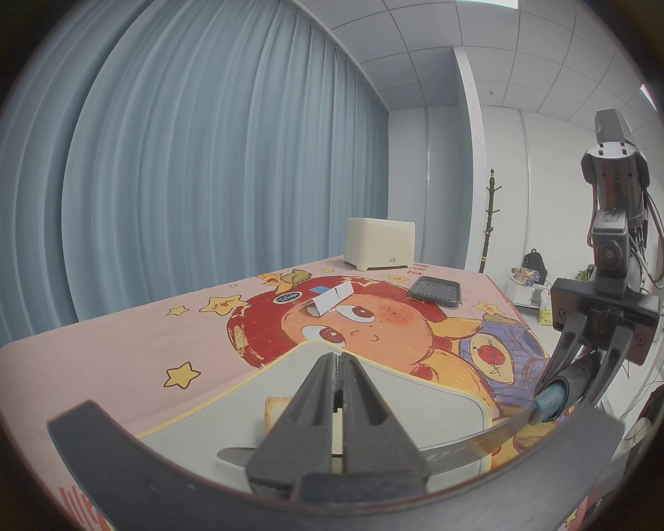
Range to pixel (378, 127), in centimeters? 209.4
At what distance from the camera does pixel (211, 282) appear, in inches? 30.1
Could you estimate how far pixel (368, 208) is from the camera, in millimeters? 2111
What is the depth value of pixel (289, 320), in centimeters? 25.0
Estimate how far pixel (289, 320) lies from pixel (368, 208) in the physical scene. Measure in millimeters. 2071
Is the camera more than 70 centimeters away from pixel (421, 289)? No
